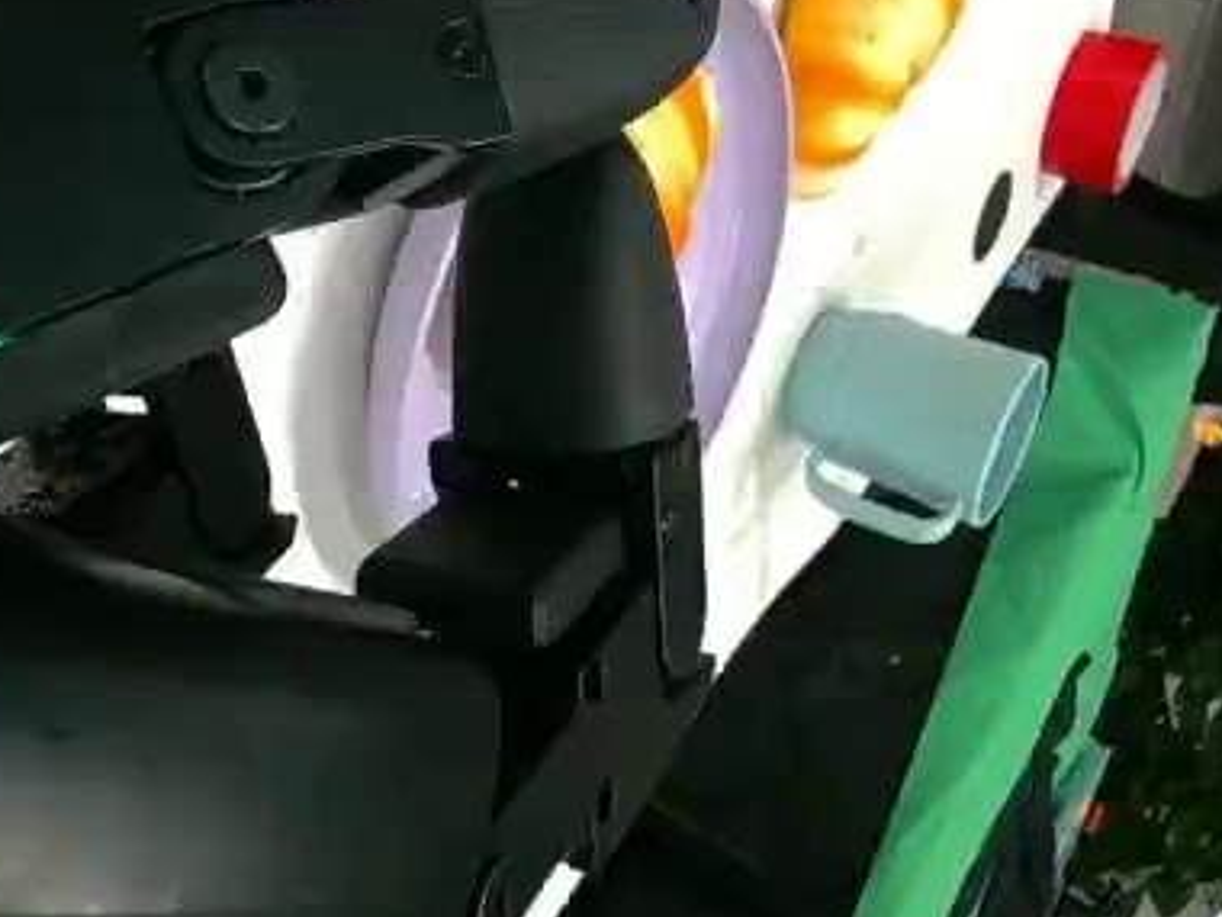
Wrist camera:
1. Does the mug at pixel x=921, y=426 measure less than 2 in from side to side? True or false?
False
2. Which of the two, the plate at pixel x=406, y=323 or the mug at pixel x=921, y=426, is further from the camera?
The mug
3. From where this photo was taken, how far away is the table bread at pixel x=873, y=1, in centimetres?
Approximately 41.5 cm
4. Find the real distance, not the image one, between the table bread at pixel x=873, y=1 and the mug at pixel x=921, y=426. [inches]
Approximately 7.4 in
